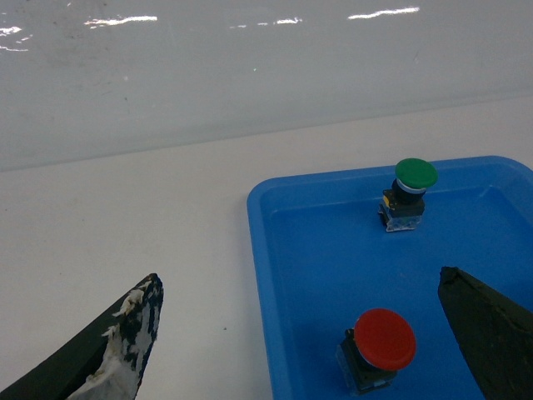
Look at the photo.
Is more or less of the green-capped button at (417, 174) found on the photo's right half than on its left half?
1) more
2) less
1

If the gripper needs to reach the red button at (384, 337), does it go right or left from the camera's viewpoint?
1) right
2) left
1

